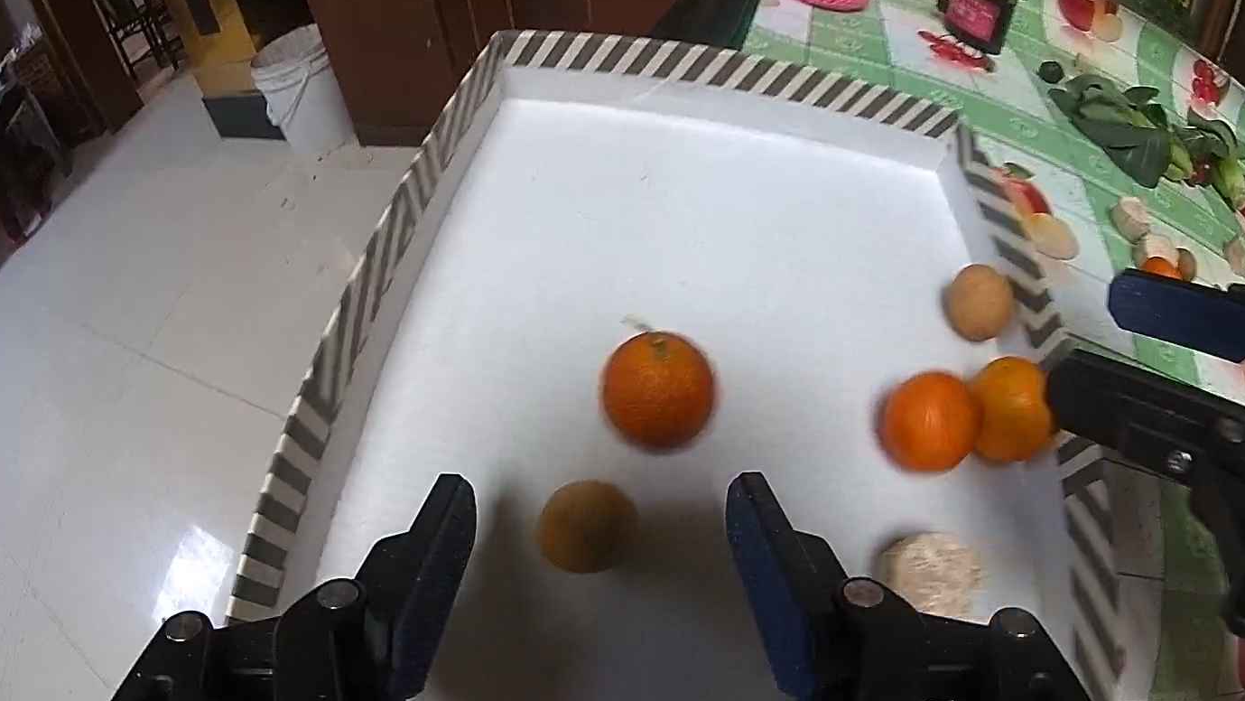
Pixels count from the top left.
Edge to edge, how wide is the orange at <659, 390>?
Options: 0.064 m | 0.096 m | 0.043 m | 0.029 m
0.029 m
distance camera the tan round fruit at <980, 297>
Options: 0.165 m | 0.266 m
0.165 m
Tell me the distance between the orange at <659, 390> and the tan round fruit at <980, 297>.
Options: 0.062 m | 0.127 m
0.127 m
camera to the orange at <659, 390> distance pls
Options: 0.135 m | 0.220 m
0.135 m
